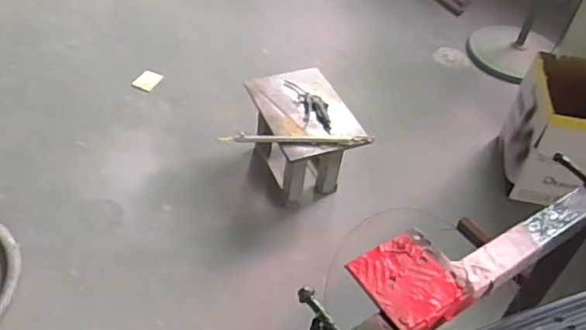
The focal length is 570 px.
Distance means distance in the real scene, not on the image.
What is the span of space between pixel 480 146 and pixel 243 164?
88.4cm

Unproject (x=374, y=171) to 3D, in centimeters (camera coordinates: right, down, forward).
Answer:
(30.6, 2.5, 214.3)

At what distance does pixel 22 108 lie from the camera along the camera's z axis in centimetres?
197.7

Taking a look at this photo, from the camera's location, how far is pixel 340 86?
7.689 ft

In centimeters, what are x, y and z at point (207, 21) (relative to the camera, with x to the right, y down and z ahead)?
(-36.3, -60.9, 242.8)

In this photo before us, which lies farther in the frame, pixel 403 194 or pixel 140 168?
pixel 403 194

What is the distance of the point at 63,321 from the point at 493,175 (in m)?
1.455

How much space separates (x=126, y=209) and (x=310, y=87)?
0.677m

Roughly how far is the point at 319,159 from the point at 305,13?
0.983m

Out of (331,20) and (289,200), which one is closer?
(289,200)

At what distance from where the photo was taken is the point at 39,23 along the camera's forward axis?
2.342 metres

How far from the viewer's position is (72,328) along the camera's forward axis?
4.765ft

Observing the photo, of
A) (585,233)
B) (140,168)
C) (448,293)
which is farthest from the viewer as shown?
(140,168)

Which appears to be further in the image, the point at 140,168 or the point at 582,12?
the point at 582,12

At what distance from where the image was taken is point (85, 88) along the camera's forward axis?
207.3cm

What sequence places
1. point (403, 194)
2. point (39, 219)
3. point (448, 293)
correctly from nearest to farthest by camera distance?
point (448, 293) → point (39, 219) → point (403, 194)

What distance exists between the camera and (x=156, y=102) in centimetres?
208.4

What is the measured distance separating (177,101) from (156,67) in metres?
0.202

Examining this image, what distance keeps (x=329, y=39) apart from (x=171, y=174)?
3.219ft

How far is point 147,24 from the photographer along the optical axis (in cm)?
237.6

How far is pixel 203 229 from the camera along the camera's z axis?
1670 mm

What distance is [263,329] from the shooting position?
1.353 m

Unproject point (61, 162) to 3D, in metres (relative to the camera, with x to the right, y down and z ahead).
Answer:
(-0.738, -0.009, 1.828)
